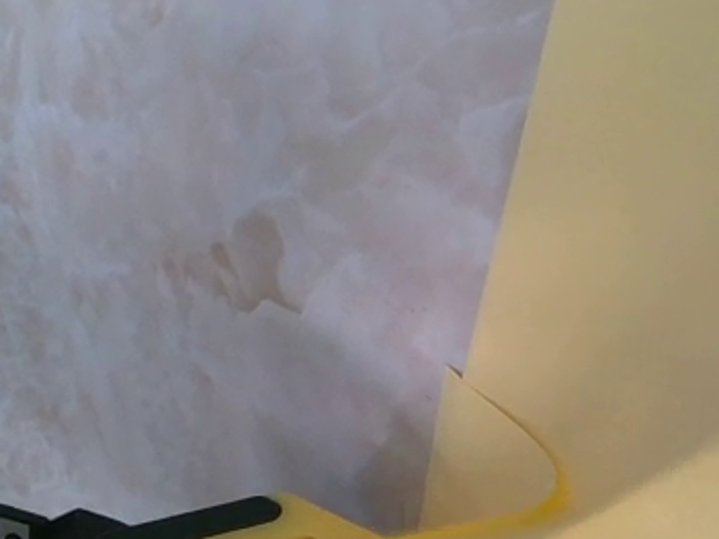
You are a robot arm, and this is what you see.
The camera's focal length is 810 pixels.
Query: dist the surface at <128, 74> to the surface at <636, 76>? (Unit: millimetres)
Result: 182 mm
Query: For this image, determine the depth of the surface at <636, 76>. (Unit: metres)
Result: 0.117 m
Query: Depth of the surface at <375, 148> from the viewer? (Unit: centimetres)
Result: 16.9 cm
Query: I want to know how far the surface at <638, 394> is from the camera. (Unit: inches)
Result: 5.0 in
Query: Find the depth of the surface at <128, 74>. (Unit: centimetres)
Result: 25.7 cm
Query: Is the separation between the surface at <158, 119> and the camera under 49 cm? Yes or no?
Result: Yes
